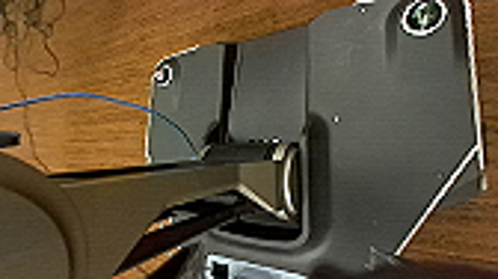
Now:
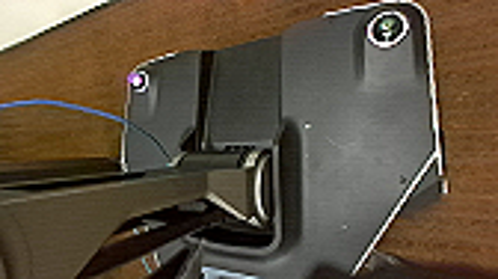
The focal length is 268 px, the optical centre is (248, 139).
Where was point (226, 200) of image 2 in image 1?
[256, 192]
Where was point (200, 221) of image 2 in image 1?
[231, 212]
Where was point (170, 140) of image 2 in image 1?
[195, 134]
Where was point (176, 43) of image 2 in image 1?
[196, 37]
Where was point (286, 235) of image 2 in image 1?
[314, 230]
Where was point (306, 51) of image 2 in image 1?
[335, 42]
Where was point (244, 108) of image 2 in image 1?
[269, 101]
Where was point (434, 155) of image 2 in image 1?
[475, 149]
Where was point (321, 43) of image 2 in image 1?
[351, 33]
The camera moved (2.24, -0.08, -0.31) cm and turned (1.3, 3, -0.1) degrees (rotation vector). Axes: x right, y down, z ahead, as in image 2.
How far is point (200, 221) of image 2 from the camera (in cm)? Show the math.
Same point in image 1: (231, 212)
Lens distortion: small
With the camera's turn undone = (231, 212) rotated by (-1.3, -3, 0.1) degrees = (217, 219)
Disparity in x = 217 − 200 = 17 px
Pixels from centre = 217 − 248 = -31 px
Depth = (focal length × move right − pixels from centre × move ahead) ÷ disparity = (268 × 2.24 − (-31) × (-0.31)) ÷ 17 = (600.32 − 9.61) ÷ 17 = 590.71 ÷ 17 = 34.7 cm
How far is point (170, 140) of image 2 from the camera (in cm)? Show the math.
Same point in image 1: (195, 134)
Lens distortion: small
With the camera's turn undone = (195, 134) rotated by (-1.3, -3, 0.1) degrees = (180, 140)
Disparity in x = 180 − 170 = 10 px
Pixels from centre = 180 − 248 = -68 px
Depth = (focal length × move right − pixels from centre × move ahead) ÷ disparity = (268 × 2.24 − (-68) × (-0.31)) ÷ 10 = (600.32 − 21.08) ÷ 10 = 579.24 ÷ 10 = 57.9 cm
